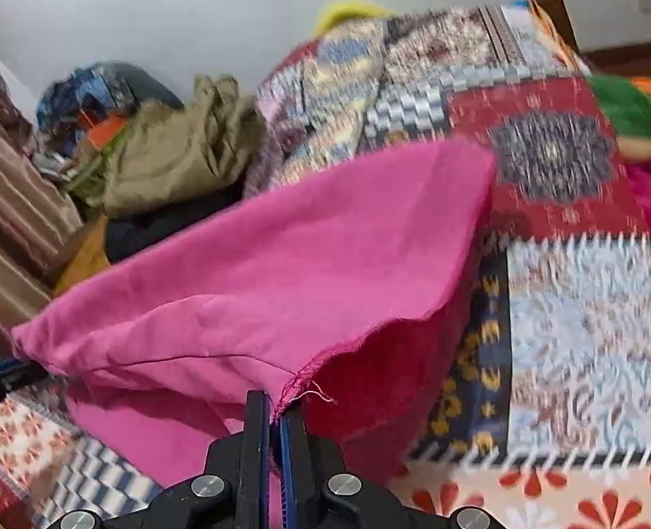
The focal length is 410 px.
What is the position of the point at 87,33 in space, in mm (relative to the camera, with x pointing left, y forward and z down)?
(1094, 1532, -1170)

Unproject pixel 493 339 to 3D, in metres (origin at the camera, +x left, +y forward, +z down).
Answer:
(-0.097, 0.219, 0.040)

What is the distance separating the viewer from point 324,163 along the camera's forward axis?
1.356 ft

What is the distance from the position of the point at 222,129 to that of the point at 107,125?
4.898ft

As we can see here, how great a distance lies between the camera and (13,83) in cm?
171.1

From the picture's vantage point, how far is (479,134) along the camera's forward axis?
35.1 cm

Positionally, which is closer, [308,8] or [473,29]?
[473,29]

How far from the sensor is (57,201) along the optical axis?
1.703 metres

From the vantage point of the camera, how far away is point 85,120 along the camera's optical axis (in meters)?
1.584

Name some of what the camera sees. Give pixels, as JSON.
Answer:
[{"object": "pants", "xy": [265, 290]}]

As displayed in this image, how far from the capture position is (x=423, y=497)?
0.160 metres

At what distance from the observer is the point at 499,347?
213mm

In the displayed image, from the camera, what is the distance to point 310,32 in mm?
1486

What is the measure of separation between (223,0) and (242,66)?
1.060 ft

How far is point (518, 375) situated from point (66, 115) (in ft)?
6.714

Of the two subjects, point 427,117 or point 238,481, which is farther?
point 427,117

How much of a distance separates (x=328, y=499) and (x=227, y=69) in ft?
6.174

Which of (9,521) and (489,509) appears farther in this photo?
(9,521)
